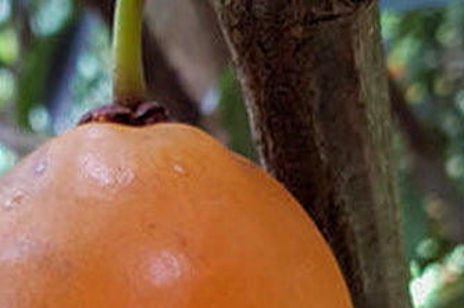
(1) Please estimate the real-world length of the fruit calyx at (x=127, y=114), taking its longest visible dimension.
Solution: close to 0.012 m
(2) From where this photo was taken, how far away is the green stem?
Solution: The green stem sits about 0.207 m away.
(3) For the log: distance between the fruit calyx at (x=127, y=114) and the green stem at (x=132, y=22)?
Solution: Looks like 0.013 m.
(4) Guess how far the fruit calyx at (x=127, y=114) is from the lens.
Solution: It's 0.205 m away.
